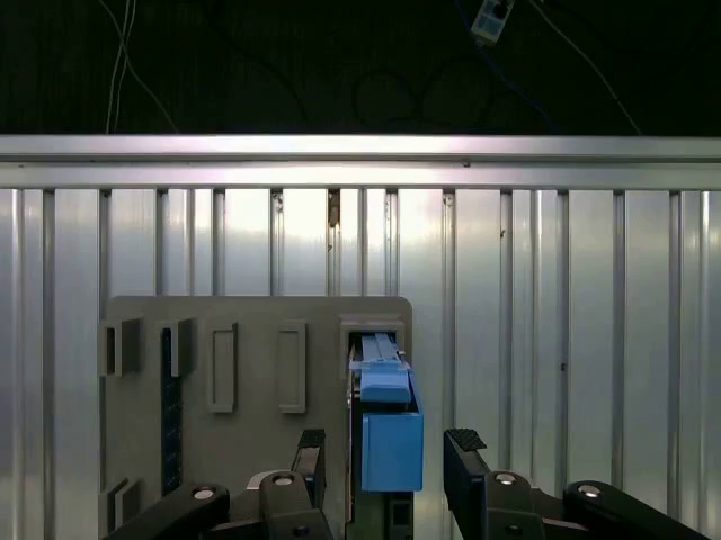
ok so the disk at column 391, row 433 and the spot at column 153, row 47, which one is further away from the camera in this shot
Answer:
spot at column 153, row 47
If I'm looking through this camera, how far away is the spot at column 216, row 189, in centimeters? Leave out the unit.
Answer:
31.2
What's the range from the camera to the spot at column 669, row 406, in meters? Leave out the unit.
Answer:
0.315
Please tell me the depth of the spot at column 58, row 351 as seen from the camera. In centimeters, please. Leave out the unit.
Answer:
31.0
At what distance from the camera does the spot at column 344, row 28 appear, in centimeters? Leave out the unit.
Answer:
113.3
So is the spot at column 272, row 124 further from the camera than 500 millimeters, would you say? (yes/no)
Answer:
yes
